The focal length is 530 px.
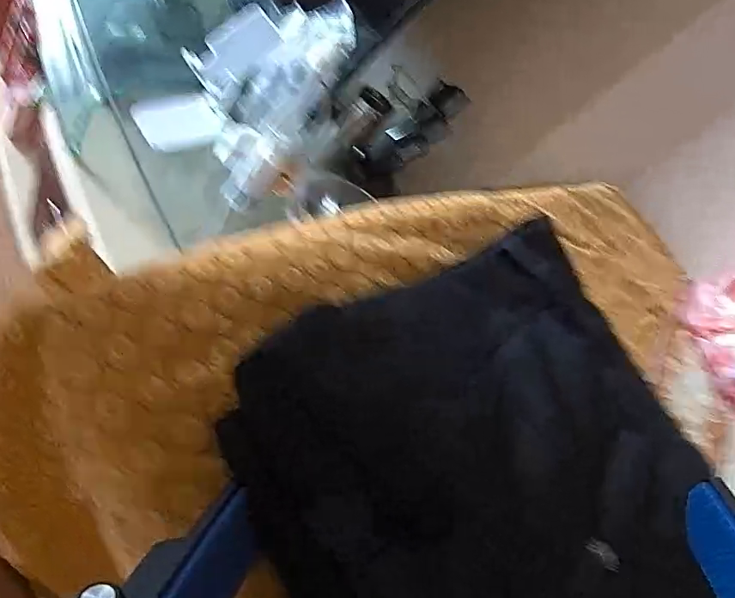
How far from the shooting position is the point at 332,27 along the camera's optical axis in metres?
0.551

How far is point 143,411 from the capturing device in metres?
0.119

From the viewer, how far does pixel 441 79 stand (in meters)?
0.703

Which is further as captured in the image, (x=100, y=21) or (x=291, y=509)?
(x=100, y=21)

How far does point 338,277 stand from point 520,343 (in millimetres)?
70

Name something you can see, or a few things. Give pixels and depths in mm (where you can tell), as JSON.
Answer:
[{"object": "gold bed cover", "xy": [121, 366], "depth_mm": 121}, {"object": "glass TV stand", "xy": [138, 65]}]

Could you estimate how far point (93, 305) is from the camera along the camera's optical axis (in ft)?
0.411

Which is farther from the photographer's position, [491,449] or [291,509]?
[491,449]

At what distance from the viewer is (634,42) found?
1.751ft

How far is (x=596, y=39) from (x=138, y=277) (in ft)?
2.066

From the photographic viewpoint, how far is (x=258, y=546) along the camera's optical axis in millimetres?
110

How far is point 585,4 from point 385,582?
686mm

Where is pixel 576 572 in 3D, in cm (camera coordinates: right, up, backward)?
(5.5, -7.6, -12.4)

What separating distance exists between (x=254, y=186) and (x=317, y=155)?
0.340 ft

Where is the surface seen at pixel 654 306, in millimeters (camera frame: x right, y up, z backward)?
(239, -3, -397)

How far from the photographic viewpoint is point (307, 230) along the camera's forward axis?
0.191 m

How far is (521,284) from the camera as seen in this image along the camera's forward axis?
220mm

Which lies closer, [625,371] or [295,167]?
[625,371]
